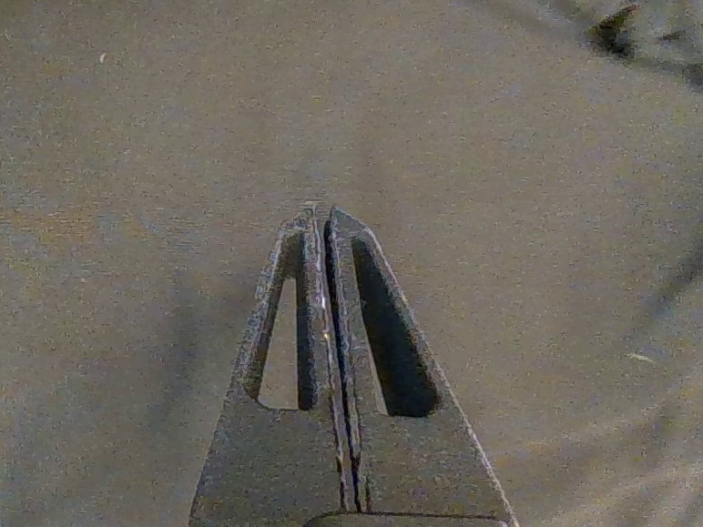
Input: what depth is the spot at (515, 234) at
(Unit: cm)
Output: 20.9cm
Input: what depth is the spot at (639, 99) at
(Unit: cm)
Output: 22.6cm
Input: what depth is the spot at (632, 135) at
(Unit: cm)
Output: 22.7cm
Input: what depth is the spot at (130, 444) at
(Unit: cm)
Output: 14.2cm
